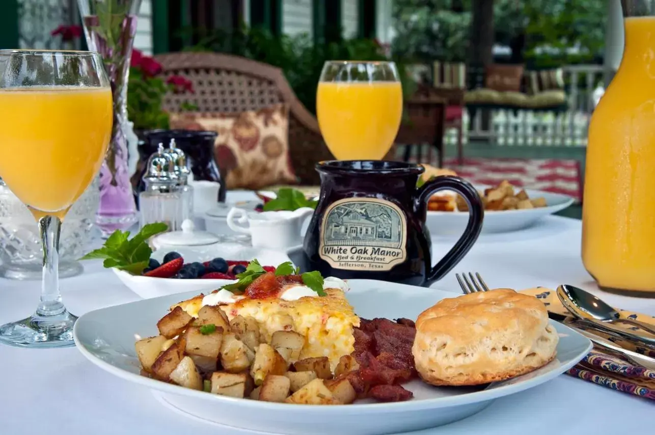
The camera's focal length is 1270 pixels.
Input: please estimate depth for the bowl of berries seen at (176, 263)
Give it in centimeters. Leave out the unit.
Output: 103.5
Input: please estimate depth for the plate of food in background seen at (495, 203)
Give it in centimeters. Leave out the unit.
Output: 138.3
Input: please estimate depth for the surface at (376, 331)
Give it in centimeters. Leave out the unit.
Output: 86.9
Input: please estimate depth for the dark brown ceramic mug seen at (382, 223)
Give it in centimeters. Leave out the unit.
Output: 103.1
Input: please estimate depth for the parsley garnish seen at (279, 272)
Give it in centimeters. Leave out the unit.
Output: 92.4
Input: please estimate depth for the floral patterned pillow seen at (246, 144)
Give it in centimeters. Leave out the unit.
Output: 286.5
